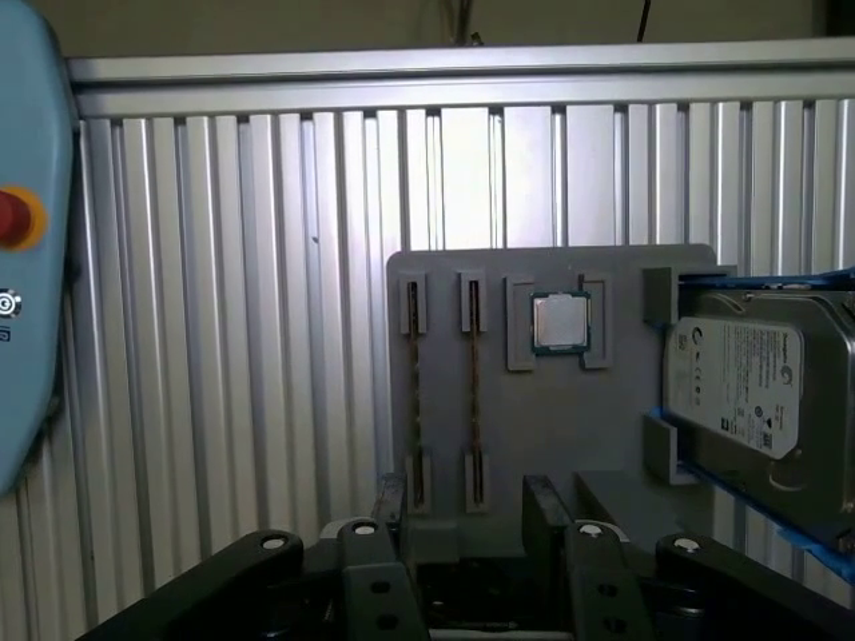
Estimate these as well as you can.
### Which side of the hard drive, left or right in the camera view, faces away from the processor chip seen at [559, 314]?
right

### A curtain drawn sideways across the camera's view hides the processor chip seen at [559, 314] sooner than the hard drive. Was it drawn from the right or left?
left

